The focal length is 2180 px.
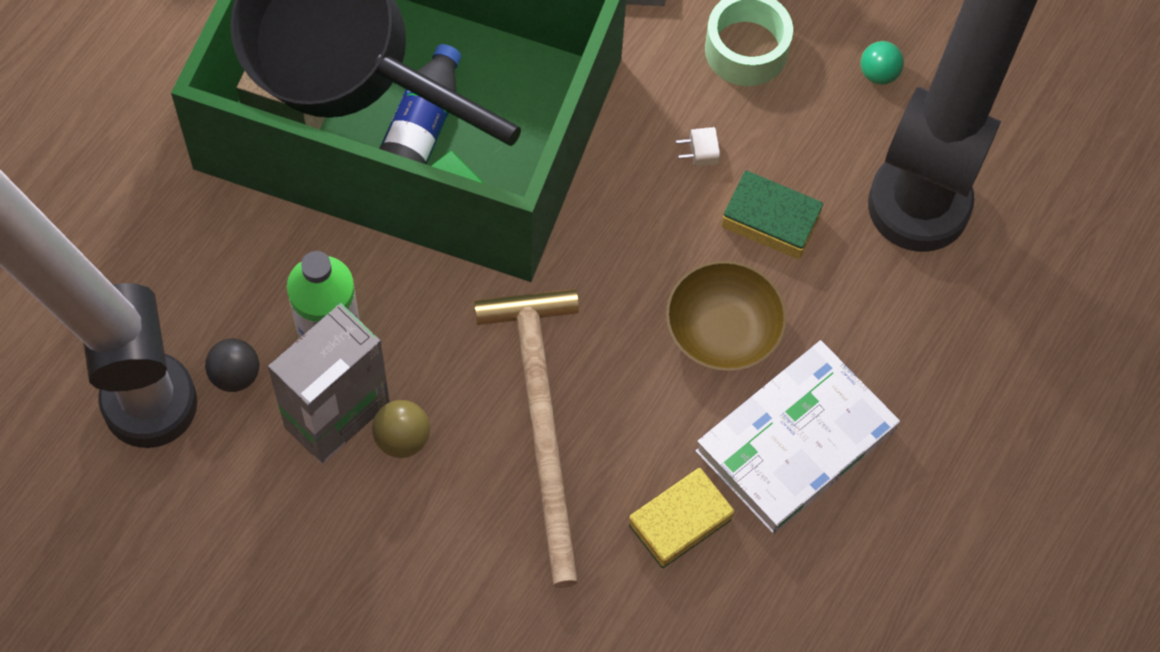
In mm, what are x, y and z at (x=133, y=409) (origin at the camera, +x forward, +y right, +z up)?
(2240, -459, -86)

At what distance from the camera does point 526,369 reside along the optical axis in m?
2.309

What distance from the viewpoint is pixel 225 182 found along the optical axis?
2413mm

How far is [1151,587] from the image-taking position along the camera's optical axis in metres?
2.251

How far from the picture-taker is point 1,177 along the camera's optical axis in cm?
181.3

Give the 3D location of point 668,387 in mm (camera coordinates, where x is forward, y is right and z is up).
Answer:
(2328, 94, -65)

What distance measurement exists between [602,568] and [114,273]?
2.044 ft

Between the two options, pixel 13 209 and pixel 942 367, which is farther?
pixel 942 367

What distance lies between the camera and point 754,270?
2.351m

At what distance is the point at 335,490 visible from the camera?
227.1 cm

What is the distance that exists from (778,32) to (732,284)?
322 mm

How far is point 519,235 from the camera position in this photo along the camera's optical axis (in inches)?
89.69

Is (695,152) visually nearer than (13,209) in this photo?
No

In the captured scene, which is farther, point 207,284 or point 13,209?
point 207,284

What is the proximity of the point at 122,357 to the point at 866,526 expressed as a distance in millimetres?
780

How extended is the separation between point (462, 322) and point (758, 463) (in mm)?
356

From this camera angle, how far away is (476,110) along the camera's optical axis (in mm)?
2205
